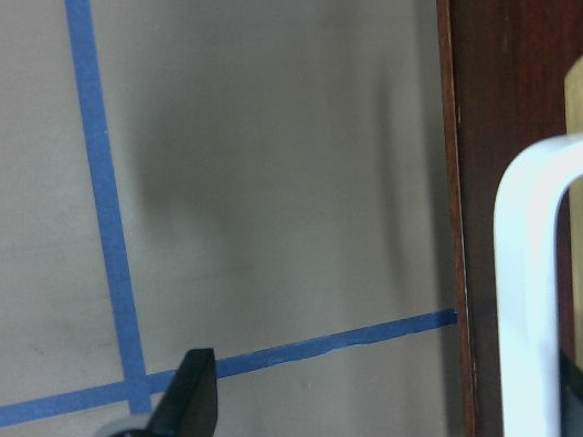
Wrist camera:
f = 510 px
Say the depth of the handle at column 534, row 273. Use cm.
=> 13.3 cm
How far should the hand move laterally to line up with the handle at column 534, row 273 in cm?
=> Right 4.2 cm
